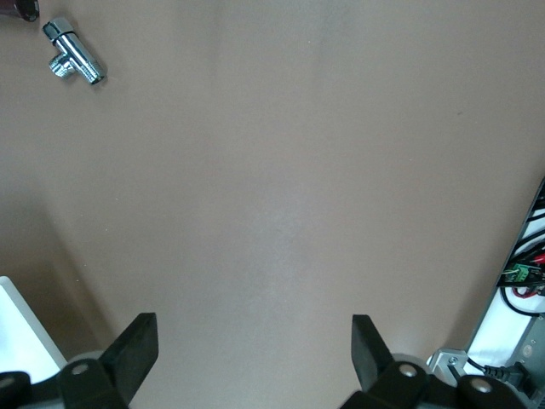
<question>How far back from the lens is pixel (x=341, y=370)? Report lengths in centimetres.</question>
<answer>46.0 centimetres.</answer>
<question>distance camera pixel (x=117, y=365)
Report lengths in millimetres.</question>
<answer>114 millimetres.</answer>
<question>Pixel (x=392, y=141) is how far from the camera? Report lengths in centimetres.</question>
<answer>35.0 centimetres.</answer>
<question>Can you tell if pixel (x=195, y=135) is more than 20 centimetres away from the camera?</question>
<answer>Yep.</answer>
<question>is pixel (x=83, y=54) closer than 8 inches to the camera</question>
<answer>Nope.</answer>
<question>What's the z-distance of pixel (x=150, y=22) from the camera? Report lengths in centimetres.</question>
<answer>31.4 centimetres.</answer>
